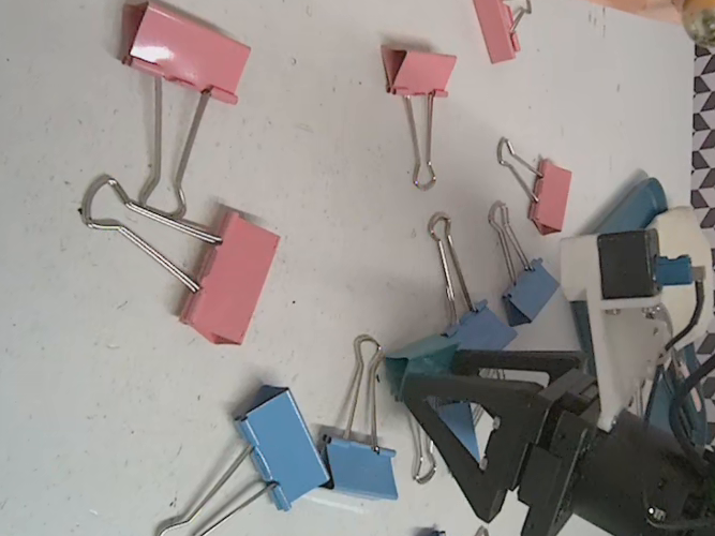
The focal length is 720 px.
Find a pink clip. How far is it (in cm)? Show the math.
Pixel: (176, 49)
Edge pixels: (131, 30), (240, 75)
Apparent span = √((240 − 131)² + (75 − 30)²) = 118 px
Actual span ≈ 5.1 cm
Distance = focal length × actual span / apparent span = 720 × 5.1 / 118 = 31.1 cm
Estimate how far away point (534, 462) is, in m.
0.343
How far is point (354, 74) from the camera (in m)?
0.419
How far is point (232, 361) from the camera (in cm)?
34.1
